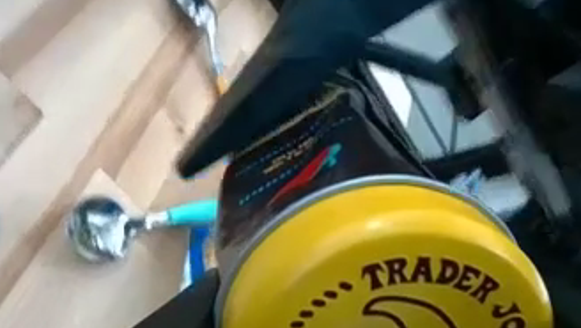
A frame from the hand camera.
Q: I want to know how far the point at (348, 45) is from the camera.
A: roughly 13.3cm
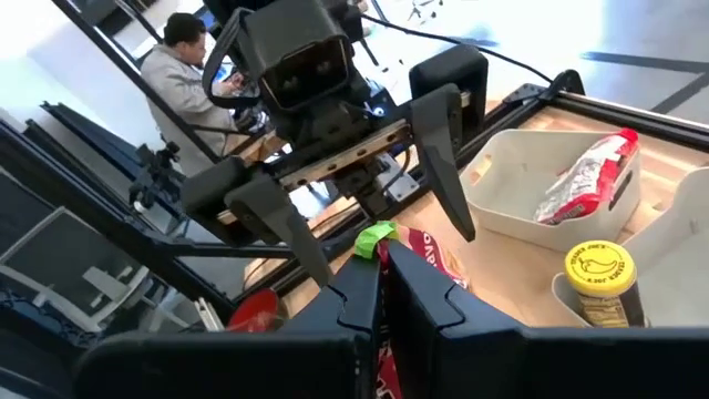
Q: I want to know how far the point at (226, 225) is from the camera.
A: roughly 22.1cm
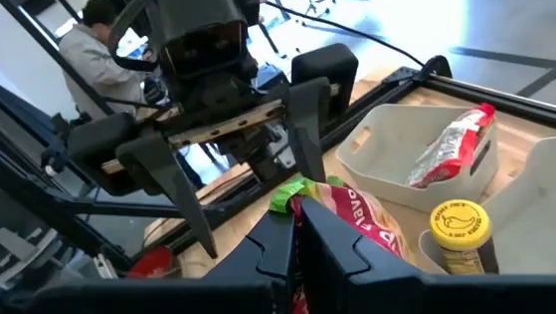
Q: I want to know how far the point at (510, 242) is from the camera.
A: roughly 36.7cm
